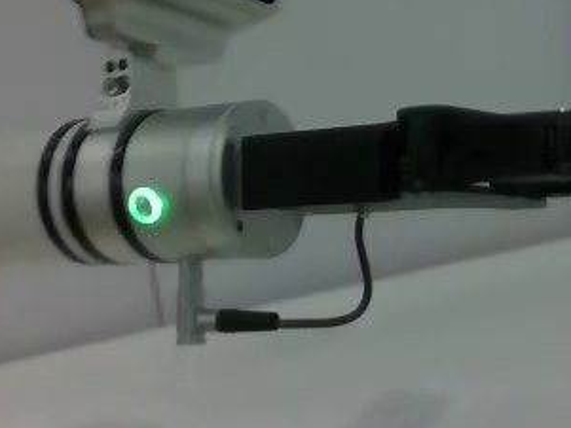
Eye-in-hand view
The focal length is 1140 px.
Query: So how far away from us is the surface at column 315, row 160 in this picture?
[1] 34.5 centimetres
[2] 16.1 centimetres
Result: 1
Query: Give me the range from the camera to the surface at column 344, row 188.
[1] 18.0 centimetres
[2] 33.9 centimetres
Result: 2
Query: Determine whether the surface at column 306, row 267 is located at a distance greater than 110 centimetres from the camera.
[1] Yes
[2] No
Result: 2
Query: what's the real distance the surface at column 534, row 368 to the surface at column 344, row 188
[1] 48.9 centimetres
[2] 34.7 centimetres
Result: 2
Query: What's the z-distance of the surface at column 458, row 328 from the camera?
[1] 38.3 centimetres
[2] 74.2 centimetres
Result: 2
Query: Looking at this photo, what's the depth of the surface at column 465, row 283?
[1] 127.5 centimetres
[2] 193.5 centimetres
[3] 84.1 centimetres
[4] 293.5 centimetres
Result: 3
